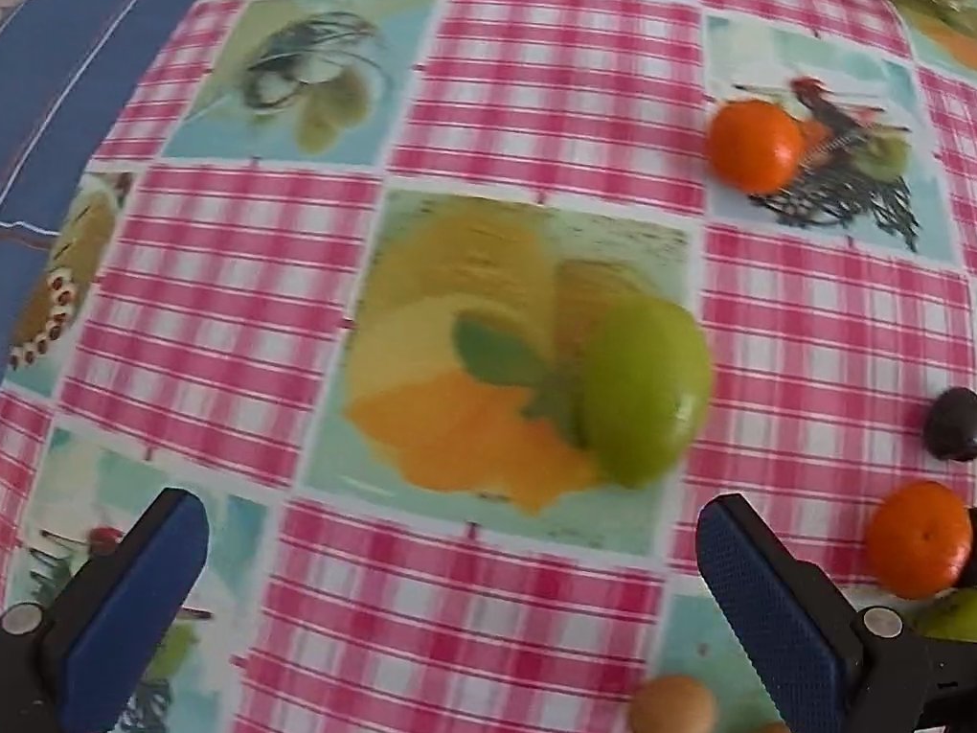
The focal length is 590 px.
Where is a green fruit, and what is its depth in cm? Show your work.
Location: (647, 371)
Opposite edges: (646, 296), (646, 484)
Span in pixels = 484 − 296 = 188 px
Real span ≈ 5.3 cm
Distance = focal length × real span / span in pixels = 590 × 5.3 / 188 = 16.6 cm
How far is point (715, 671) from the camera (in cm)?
14.2
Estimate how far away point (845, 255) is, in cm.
18.4
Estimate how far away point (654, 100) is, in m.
0.22
